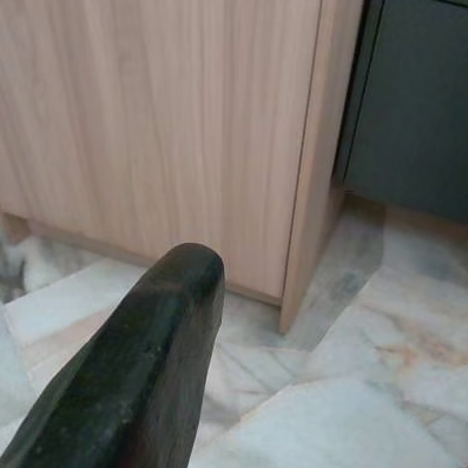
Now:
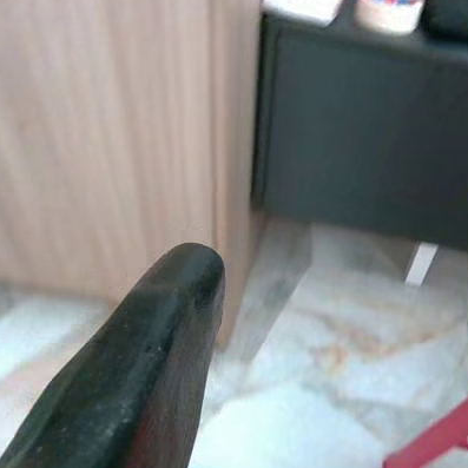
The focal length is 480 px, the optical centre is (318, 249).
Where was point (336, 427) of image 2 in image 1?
[399, 431]
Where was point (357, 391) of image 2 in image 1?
[425, 397]
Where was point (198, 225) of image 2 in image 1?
[280, 180]
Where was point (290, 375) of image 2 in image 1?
[353, 370]
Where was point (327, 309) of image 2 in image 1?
[396, 309]
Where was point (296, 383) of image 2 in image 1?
[359, 379]
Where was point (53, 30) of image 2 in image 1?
out of view
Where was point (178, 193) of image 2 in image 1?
[264, 141]
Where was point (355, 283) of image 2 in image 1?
[428, 288]
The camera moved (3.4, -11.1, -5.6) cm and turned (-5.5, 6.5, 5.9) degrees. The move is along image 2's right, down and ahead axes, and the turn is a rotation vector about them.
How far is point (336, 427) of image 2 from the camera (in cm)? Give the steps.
In image 1: (399, 431)
Lens distortion: small
Corrected for the turn = (399, 431) rotated by (5.5, -6.5, -5.9) degrees = (357, 372)
Parallax in y = 372 - 427 = -55 px
Pixels from centre = 372 - 249 = 123 px
Depth = (focal length * move down - pixels from centre * move ahead) / parallax = (480 * (-11.1) - 123 * (-5.6)) / (-55) = (-5328 - (-688.8)) / (-55) = -4639.2 / (-55) = 84.3 cm
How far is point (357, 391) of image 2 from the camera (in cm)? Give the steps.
In image 1: (425, 397)
Lens distortion: small
Corrected for the turn = (425, 397) rotated by (5.5, -6.5, -5.9) degrees = (379, 337)
Parallax in y = 337 - 391 = -54 px
Pixels from centre = 337 - 249 = 88 px
Depth = (focal length * move down - pixels from centre * move ahead) / parallax = (480 * (-11.1) - 88 * (-5.6)) / (-54) = (-5328 - (-492.8)) / (-54) = -4835.2 / (-54) = 89.5 cm
